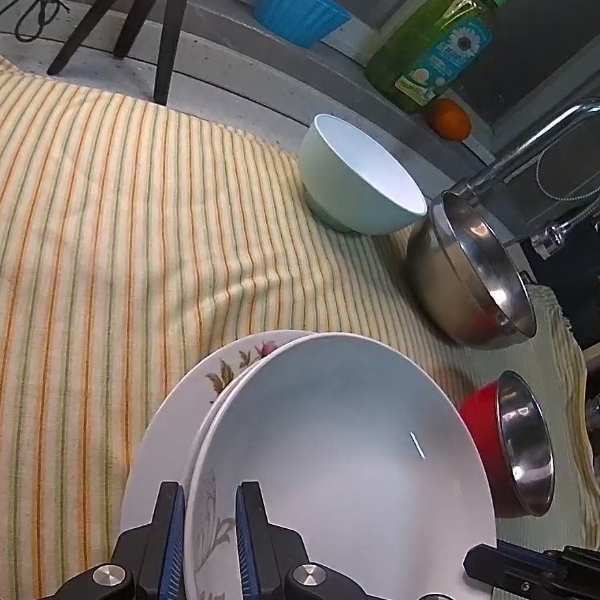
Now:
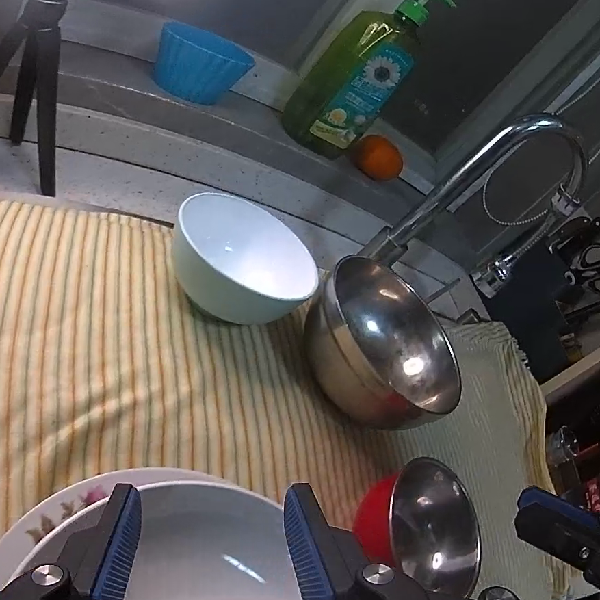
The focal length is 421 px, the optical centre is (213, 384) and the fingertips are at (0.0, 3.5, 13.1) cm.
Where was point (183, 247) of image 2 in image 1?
[321, 152]
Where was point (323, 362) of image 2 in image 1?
[428, 277]
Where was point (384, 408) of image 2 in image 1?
[482, 321]
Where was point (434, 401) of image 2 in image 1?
[519, 325]
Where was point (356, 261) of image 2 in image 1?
[450, 197]
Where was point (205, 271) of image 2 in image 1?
[341, 174]
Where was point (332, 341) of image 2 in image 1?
[443, 257]
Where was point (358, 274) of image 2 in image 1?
[452, 209]
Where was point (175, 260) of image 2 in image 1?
[300, 168]
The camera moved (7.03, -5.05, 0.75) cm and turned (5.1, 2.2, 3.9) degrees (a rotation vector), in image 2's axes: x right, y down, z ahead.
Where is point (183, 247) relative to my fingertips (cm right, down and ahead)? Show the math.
Same point in image 1: (321, 152)
Lens distortion: too large to triangulate
Estimated depth ≈ 24.5 cm
Right of the camera ≈ -1.9 cm
Down from the camera ≈ -8.3 cm
From the fingertips = (right, down, depth) − fingertips = (-1.9, -8.3, 24.5) − (0.0, 3.5, 13.1) = (-1.9, -11.8, 11.4) cm
Between the fingers? no
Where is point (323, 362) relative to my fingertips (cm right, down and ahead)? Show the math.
Same point in image 1: (428, 277)
Lens distortion: too large to triangulate
Estimated depth ≈ 28.2 cm
Right of the camera = (x − centre x) × depth / focal length = (323 − 213) × 28.2 / 421 = 7.4 cm
Down from the camera = (y − centre y) × depth / focal length = (362 − 384) × 28.2 / 421 = -1.5 cm
From the fingertips = (right, down, depth) − fingertips = (7.4, -1.5, 28.2) − (0.0, 3.5, 13.1) = (7.4, -5.0, 15.1) cm
Between the fingers? no
